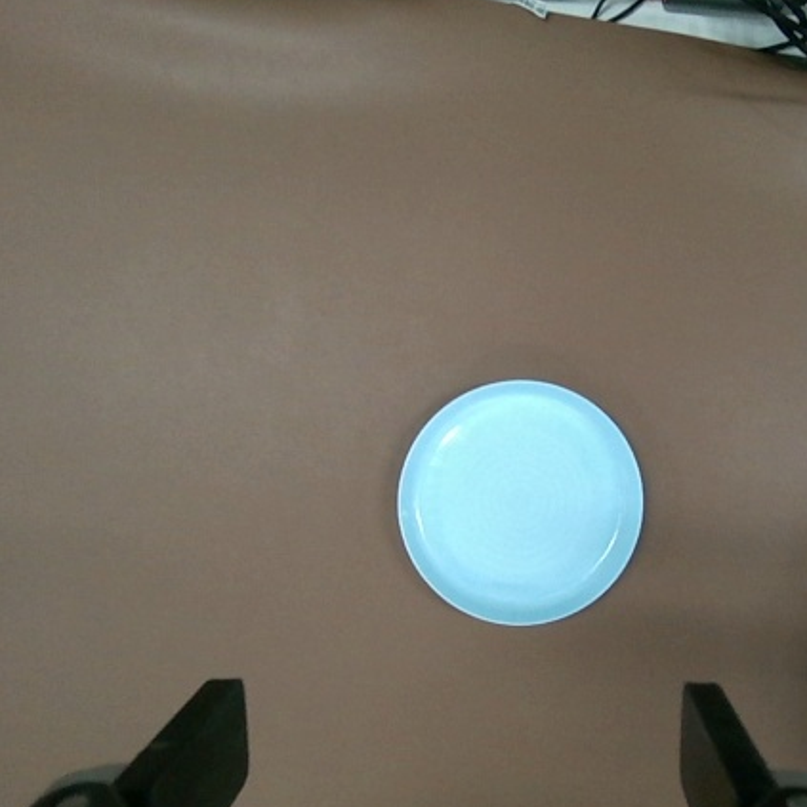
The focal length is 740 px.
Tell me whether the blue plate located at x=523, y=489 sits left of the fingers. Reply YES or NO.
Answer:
NO
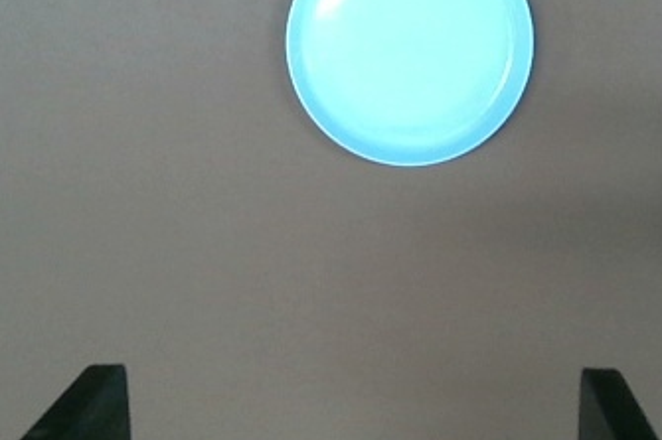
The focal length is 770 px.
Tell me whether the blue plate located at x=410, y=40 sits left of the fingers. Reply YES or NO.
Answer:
NO
